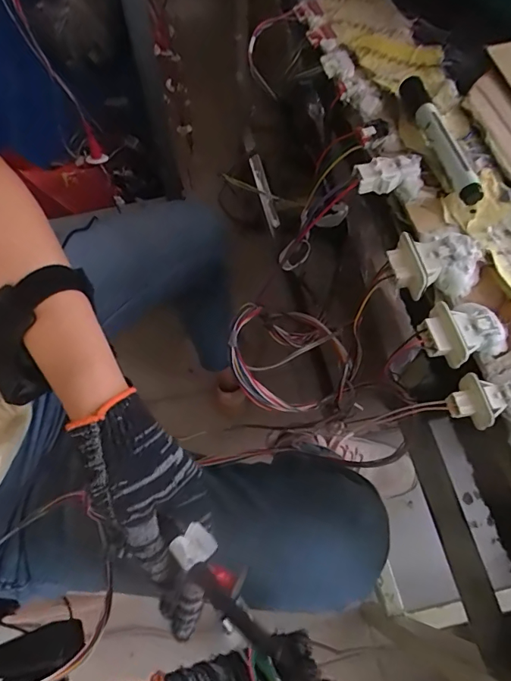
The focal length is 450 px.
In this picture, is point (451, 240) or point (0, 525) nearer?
point (451, 240)

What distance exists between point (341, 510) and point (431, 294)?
0.609ft

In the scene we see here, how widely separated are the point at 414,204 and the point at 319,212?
73 mm

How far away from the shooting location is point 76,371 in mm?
301

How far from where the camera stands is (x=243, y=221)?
1.409 metres

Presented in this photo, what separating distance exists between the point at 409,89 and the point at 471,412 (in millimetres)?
287

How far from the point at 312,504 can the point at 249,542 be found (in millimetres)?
62

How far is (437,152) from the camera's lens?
356 mm

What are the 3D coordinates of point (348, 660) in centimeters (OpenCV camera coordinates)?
(18.6, 64.2, 90.6)

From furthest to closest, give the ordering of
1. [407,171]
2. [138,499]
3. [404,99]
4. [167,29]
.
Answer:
[167,29] > [404,99] > [407,171] > [138,499]

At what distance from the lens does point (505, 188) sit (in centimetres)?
34.6

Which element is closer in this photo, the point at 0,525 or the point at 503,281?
the point at 503,281

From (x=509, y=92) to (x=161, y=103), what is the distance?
2.991 feet

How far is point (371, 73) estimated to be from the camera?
1.402ft

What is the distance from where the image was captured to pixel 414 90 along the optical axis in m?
0.387

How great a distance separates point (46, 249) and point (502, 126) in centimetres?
39.8

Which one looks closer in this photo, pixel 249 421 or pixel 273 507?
pixel 273 507

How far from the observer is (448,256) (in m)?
0.303

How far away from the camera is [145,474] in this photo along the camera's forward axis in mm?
274

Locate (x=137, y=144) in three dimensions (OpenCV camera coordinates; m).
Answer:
(-0.370, -0.616, 1.420)

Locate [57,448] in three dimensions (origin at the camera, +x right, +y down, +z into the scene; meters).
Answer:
(-0.205, 0.112, 0.467)

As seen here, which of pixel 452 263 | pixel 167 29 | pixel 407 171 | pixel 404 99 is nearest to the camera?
pixel 452 263

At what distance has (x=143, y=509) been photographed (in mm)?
275
